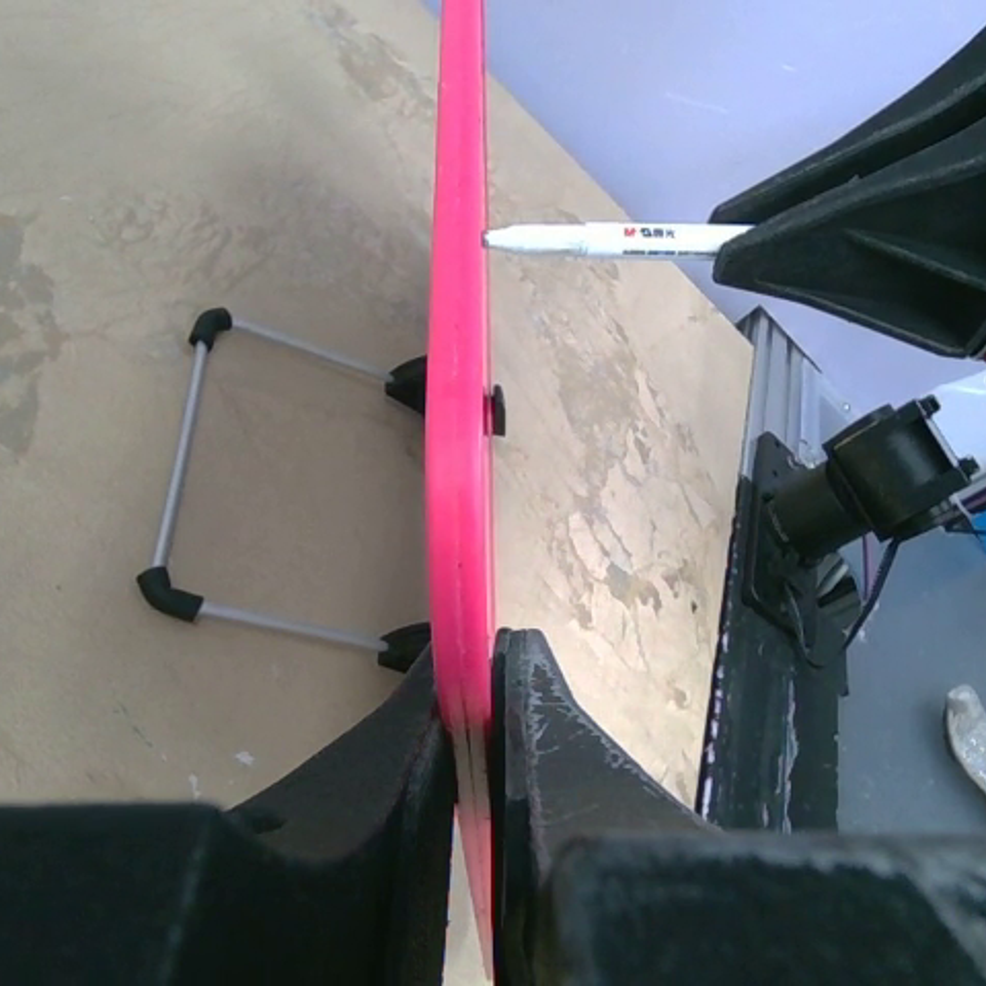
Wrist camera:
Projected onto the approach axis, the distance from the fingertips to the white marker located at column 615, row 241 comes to 0.14 m.
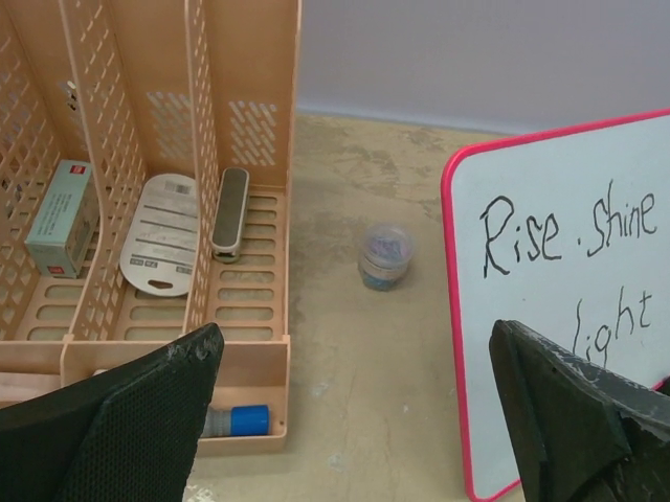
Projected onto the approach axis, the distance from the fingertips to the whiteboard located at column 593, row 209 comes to 0.19 m.
